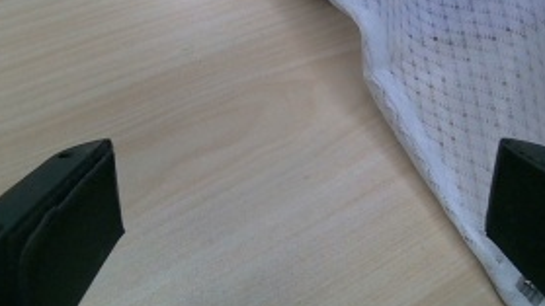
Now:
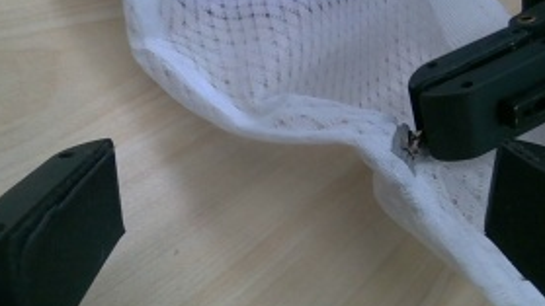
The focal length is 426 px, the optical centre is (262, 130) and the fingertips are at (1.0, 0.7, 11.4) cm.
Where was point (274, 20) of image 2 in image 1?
[498, 42]
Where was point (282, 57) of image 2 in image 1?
[509, 78]
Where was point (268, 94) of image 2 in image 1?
[497, 118]
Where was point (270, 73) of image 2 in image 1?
[498, 95]
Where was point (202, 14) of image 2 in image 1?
[427, 41]
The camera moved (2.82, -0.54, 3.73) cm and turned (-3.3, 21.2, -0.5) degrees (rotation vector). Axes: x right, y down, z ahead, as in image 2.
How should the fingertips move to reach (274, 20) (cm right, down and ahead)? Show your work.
Same point in image 1: (498, 42)
Lens distortion: small
Corrected for the turn = (498, 42) rotated by (3.3, -21.2, 0.5) degrees = (323, 29)
Disparity in x = 323 - 274 = 49 px
Pixels from centre = 323 - 262 = 61 px
Depth = (focal length × move right - pixels from centre × move ahead) / disparity = (426 × 2.82 - 61 × 3.73) / 49 = (1201.32 - 227.53) / 49 = 973.79 / 49 = 19.9 cm
Right of the camera = (x - centre x) × depth / focal length = (274 - 262) × 19.9 / 426 = 0.6 cm
Down from the camera = (y - centre y) × depth / focal length = (20 - 130) × 19.9 / 426 = -5.1 cm
Offset = (right, down, depth) - fingertips = (0.6, -5.1, 19.9) - (1.0, 0.7, 11.4) = (-0.4, -5.8, 8.5) cm
Would the fingertips close on that exact spot? no
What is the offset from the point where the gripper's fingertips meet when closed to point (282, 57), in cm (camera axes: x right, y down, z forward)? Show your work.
Same point in image 1: (509, 78)
Lens distortion: small
Corrected for the turn = (509, 78) rotated by (3.3, -21.2, 0.5) degrees = (330, 62)
Disparity in x = 330 - 282 = 48 px
Pixels from centre = 330 - 262 = 68 px
Depth = (focal length × move right - pixels from centre × move ahead) / disparity = (426 × 2.82 - 68 × 3.73) / 48 = (1201.32 - 253.64) / 48 = 947.68 / 48 = 19.7 cm
Right of the camera = (x - centre x) × depth / focal length = (282 - 262) × 19.7 / 426 = 0.9 cm
Down from the camera = (y - centre y) × depth / focal length = (57 - 130) × 19.7 / 426 = -3.4 cm
Offset = (right, down, depth) - fingertips = (0.9, -3.4, 19.7) - (1.0, 0.7, 11.4) = (-0.1, -4.1, 8.3) cm
Would the fingertips close on that exact spot? no
